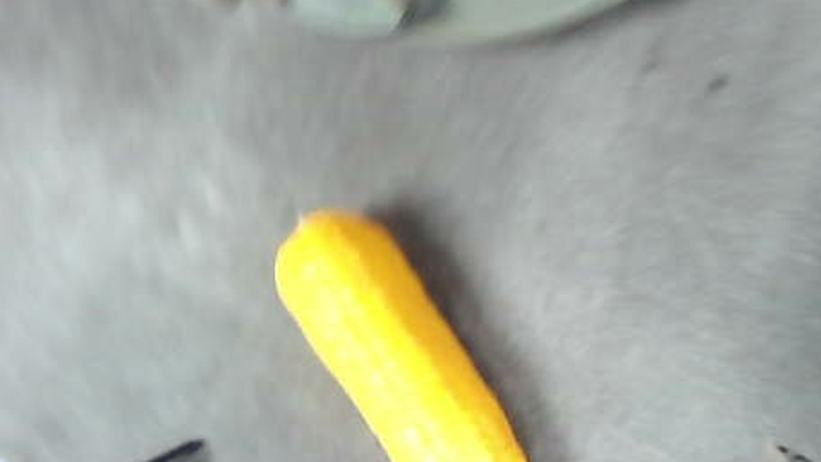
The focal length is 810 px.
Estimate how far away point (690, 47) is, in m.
0.277
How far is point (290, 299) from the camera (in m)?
0.286
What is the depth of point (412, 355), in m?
0.265
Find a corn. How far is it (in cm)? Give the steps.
Location: (354, 295)
Edge pixels: (362, 416), (463, 349)
Apparent span = √((463 - 362)² + (416 - 349)²) = 121 px
Physical span ≈ 4.0 cm
Distance = focal length × physical span / apparent span = 810 × 4.0 / 121 = 26.8 cm
